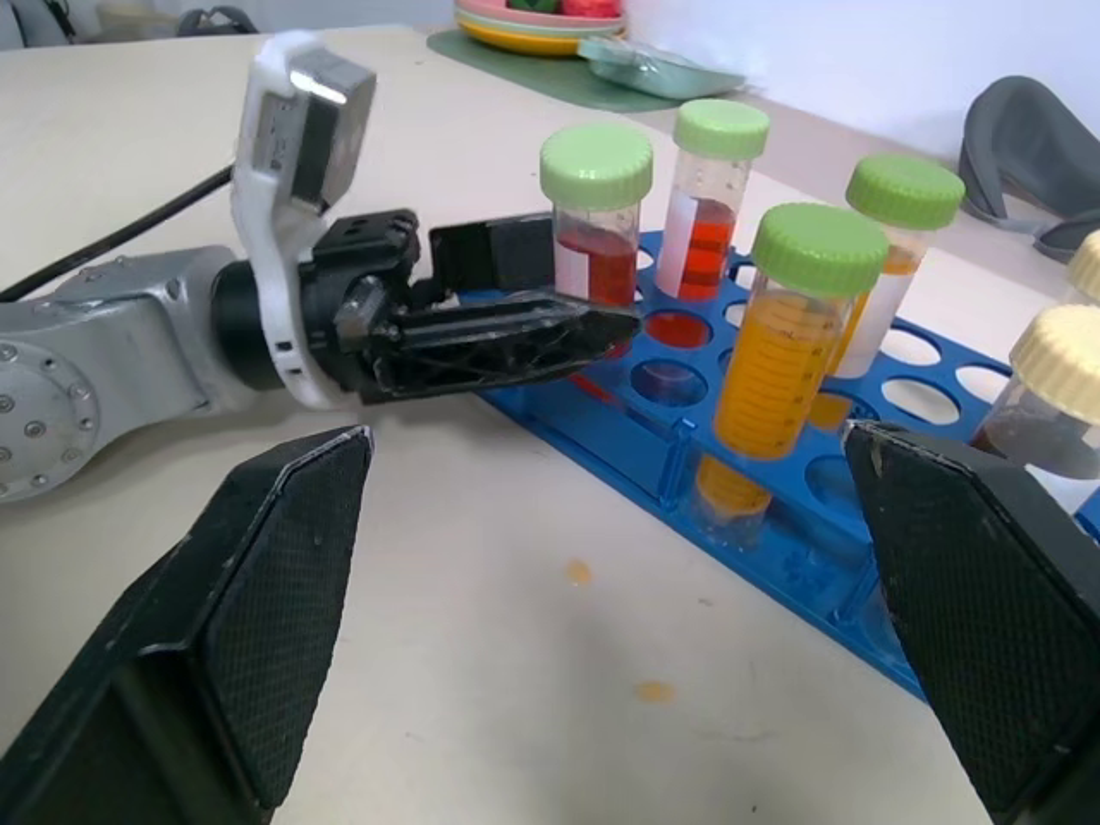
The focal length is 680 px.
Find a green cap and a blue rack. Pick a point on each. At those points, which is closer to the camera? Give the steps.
Green cap: at (597, 167), depth ≈ 20.4 cm
Blue rack: at (650, 446), depth ≈ 23.9 cm
Compare the depths: 20.4 < 23.9
Answer: green cap
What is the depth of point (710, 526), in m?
0.237
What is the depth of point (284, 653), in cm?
7.1
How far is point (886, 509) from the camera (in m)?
0.089
